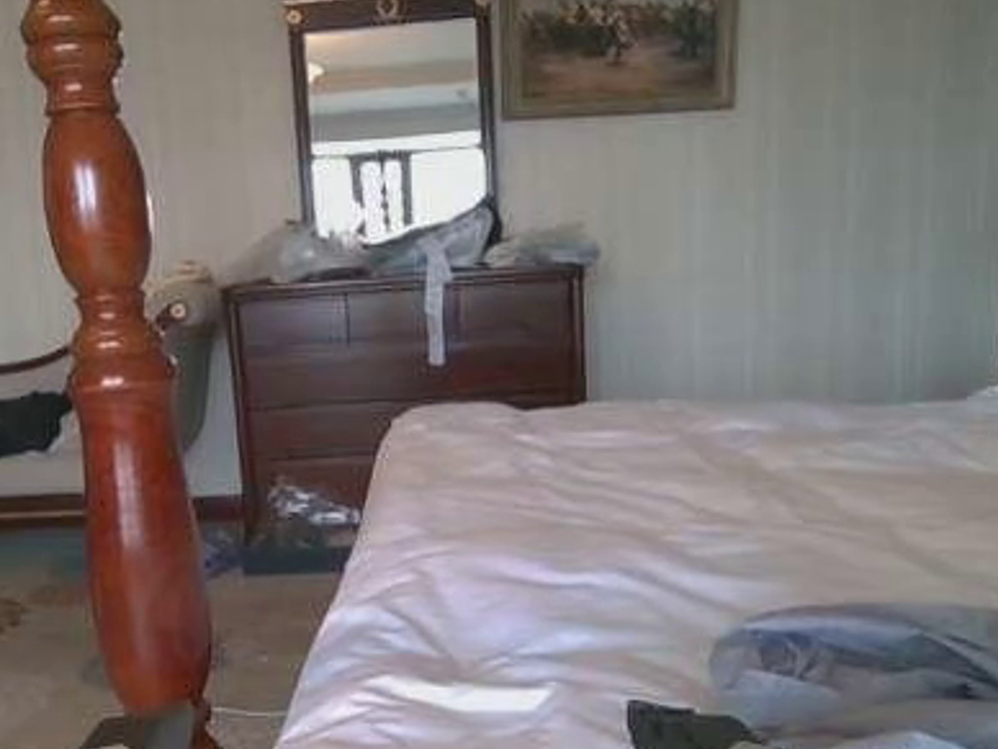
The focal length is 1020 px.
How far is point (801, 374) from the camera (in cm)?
375.0
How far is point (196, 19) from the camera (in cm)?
363.9
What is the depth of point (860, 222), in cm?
362.4
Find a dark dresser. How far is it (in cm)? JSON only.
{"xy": [330, 361], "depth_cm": 336.3}
